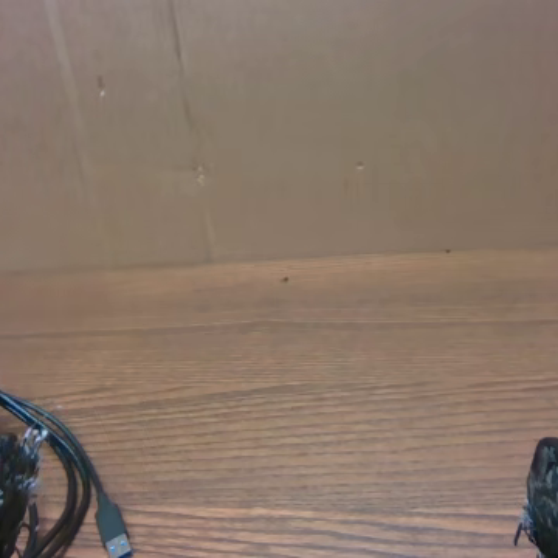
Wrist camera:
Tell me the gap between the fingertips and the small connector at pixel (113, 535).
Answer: About 25.1 cm.
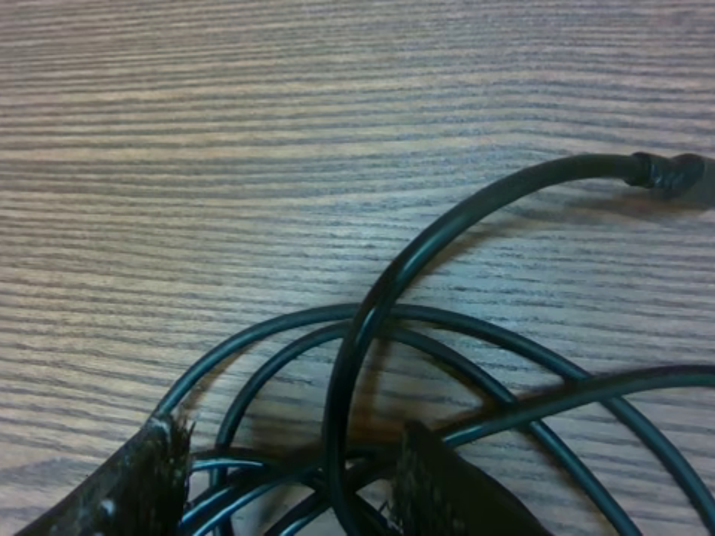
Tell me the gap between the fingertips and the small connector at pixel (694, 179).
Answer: About 11.7 cm.
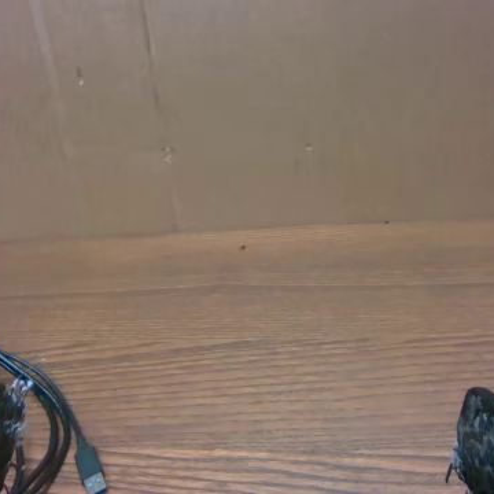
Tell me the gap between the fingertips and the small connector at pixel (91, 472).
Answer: About 25.0 cm.
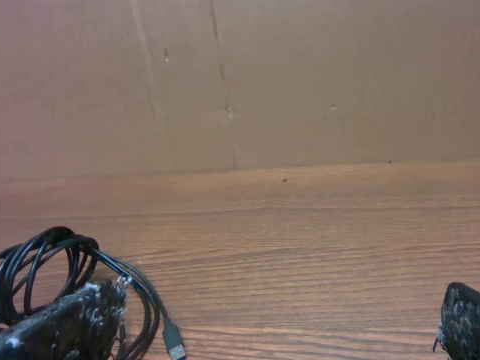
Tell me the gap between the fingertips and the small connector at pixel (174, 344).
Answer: About 25.0 cm.
